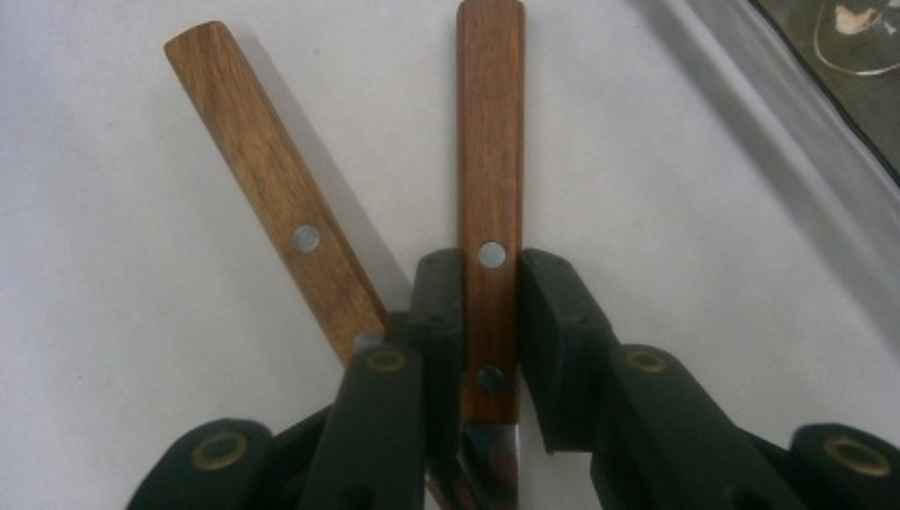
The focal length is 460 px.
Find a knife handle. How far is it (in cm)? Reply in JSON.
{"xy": [213, 71], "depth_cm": 10.6}
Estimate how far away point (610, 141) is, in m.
0.115
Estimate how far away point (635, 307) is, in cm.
11.1
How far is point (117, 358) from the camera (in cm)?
11.5
